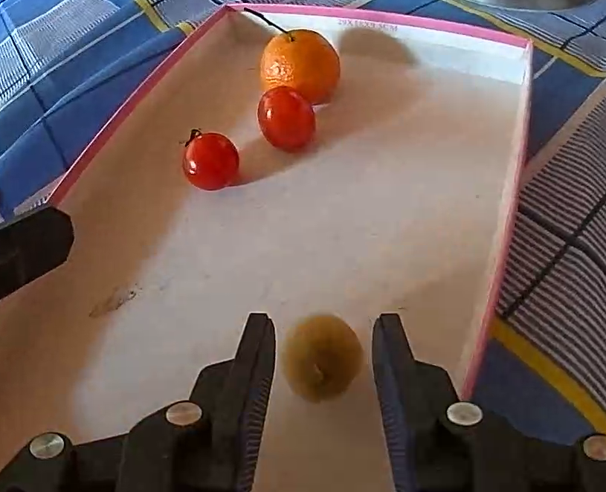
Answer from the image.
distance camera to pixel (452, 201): 7.2 inches.
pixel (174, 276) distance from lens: 7.4 inches.
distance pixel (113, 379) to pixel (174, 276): 2.0 inches.
